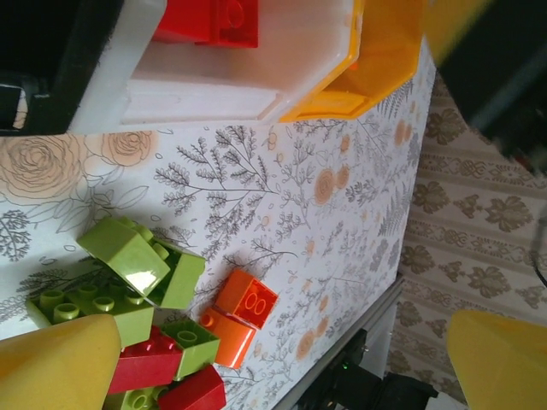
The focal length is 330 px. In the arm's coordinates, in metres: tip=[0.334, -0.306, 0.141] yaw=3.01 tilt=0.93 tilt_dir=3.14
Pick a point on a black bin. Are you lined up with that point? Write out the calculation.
Black bin: at (51, 52)
Spot straight below the gripper: (90, 230)
Gap right in the image ≈ -0.018 m
Gap up in the image ≈ 0.074 m
Image right, in the arm's axes = (cos(yaw), sin(yaw)) = (cos(3.01), sin(3.01)) = (-0.991, 0.131)
Image up, in the arm's axes = (-sin(yaw), cos(yaw)) = (-0.131, -0.991)
Move = gap right × image right + gap up × image up = -0.018 × (-0.991, 0.131) + 0.074 × (-0.131, -0.991) = (0.008, -0.076) m
Goal = tip + move = (0.334, -0.306) + (0.008, -0.076) = (0.342, -0.382) m
Distance to move = √(0.008² + (-0.076)²) = 0.076 m
Lined up (within 0.02 m)? 0.076 ≥ 0.02, so no
